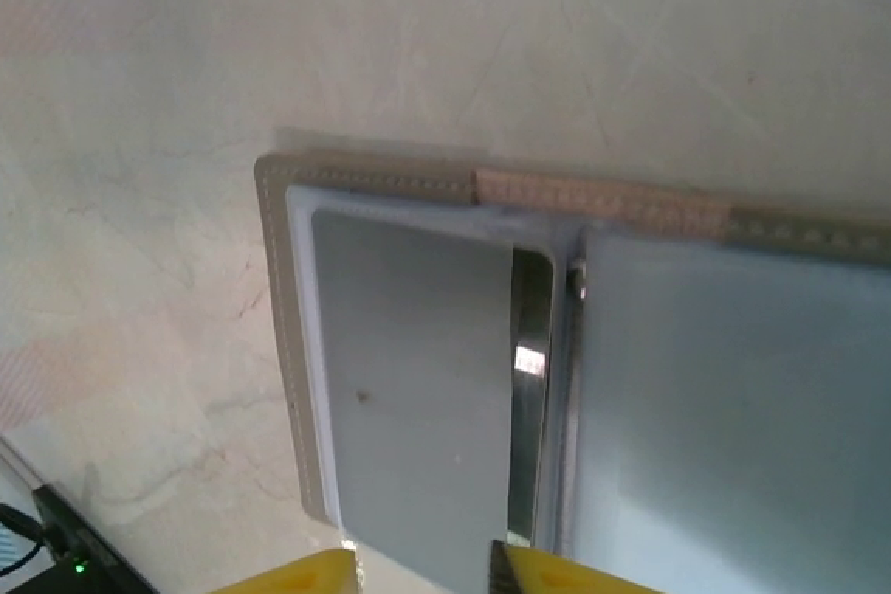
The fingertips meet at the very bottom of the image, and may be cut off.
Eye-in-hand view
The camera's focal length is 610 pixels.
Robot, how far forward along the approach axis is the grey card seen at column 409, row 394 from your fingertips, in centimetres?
4.2 centimeters from the fingertips.

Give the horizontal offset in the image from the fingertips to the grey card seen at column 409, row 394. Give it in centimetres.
From here, 0.3 centimeters to the left.

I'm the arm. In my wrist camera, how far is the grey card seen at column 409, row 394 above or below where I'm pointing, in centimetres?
Just 0.8 centimeters up.

